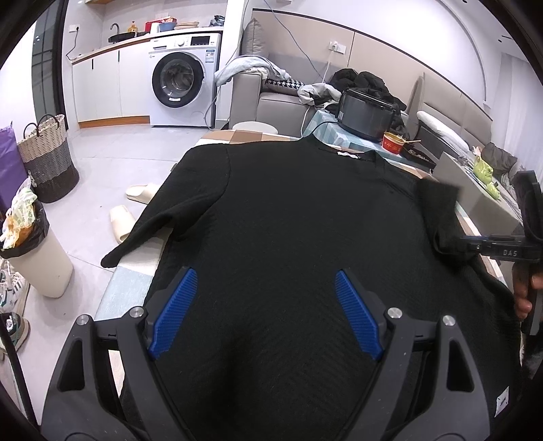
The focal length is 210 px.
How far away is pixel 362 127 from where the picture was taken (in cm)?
99.8

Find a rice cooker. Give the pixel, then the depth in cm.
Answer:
(368,114), 93.6 cm

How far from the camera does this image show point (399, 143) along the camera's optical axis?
901 millimetres

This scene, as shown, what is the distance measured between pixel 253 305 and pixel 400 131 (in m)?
1.519

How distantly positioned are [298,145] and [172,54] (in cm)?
176.1

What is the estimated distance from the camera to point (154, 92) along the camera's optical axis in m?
1.551

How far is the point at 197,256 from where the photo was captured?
0.713 feet

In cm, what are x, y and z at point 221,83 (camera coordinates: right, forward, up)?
(-35.0, 143.8, 106.4)

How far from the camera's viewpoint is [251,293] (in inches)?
7.69

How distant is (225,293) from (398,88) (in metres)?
2.888

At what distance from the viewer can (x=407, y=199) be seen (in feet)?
1.230

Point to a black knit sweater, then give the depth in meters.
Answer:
(288, 210), 0.288 meters

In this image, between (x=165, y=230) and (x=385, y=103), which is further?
(x=385, y=103)

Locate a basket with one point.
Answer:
(48, 159)

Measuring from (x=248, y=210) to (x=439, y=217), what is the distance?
0.365 meters

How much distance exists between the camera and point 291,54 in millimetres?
1752

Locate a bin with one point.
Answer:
(37, 251)

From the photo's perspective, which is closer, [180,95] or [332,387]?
[332,387]

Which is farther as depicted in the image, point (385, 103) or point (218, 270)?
point (385, 103)

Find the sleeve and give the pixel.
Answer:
(438, 200)

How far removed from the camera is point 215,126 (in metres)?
1.890

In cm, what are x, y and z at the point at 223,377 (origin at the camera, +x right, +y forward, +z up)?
(-3.3, 12.9, -13.4)
